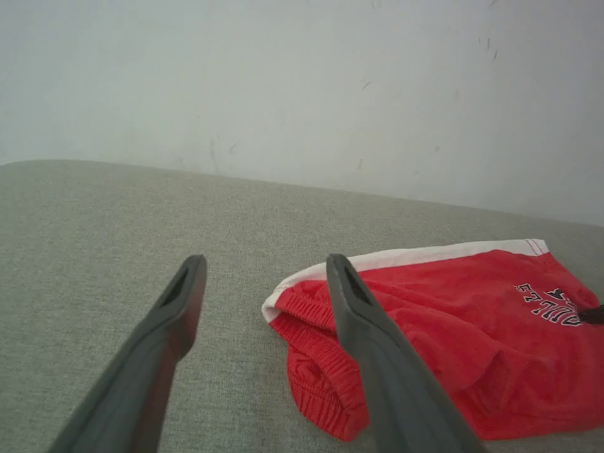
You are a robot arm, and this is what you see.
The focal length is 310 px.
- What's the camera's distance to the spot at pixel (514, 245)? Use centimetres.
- Maybe 35.2 centimetres.
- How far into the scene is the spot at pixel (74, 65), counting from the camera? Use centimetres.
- It's about 46.9 centimetres away.
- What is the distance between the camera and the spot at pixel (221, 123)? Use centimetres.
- I'd say 53.3 centimetres.
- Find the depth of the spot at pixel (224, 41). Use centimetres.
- About 46.6 centimetres.
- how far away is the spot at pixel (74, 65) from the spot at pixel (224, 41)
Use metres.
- 0.249 metres or so.
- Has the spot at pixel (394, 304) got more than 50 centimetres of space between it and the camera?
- no
